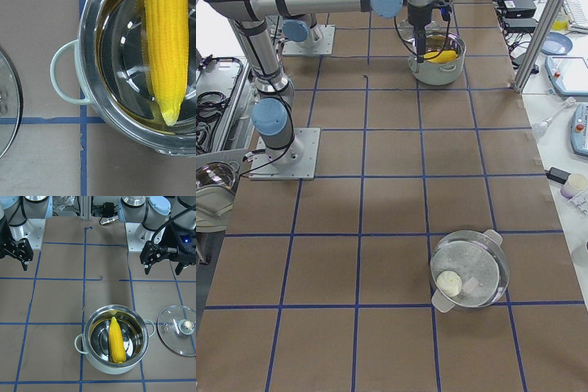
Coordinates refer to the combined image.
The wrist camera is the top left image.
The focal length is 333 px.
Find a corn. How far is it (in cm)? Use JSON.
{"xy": [167, 41], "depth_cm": 39.7}
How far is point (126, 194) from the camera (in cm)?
51.6
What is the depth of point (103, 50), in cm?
43.4
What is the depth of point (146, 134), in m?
0.366
